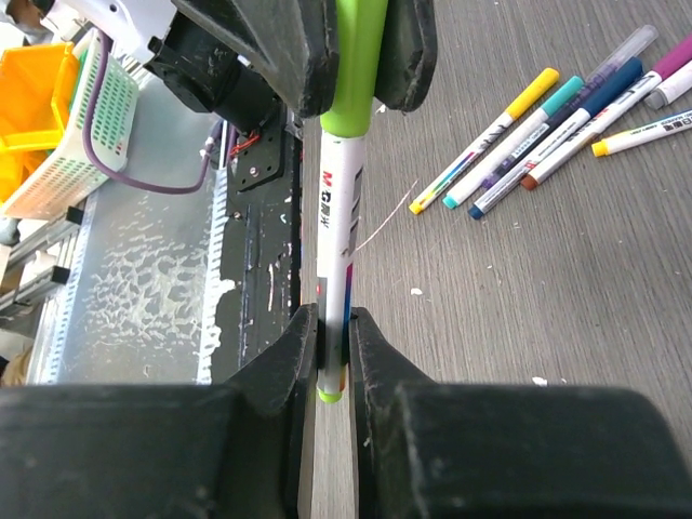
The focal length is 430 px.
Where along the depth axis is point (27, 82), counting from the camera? 29.1 in
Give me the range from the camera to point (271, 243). 17.3 in
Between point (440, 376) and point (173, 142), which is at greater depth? point (173, 142)
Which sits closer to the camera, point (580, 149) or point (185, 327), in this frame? point (580, 149)
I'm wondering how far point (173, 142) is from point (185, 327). 12.5 in
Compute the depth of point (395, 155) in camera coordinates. 14.9 in
